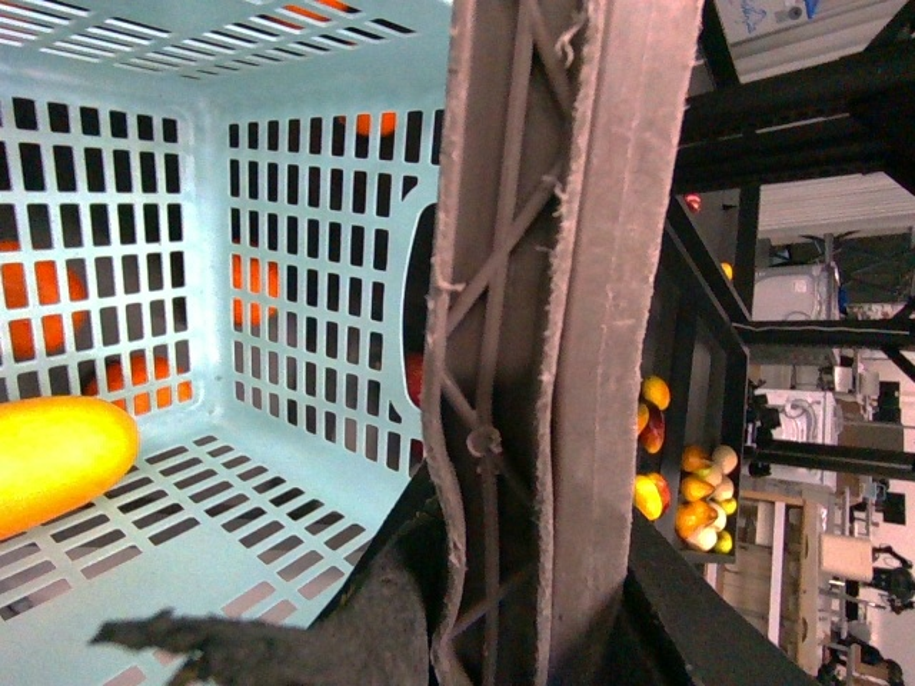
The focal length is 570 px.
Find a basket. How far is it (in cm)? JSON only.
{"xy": [195, 172], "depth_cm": 33.3}
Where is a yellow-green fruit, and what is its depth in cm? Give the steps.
Location: (67, 449)
Endpoints: (70, 398), (70, 510)
Apparent span = 510 - 398 = 112 px
True span ≈ 5.4 cm
Distance from the camera = focal length × true span / apparent span = 570 × 5.4 / 112 = 27.5 cm
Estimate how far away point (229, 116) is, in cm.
31.9
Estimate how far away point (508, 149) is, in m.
0.072
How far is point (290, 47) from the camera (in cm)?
23.5
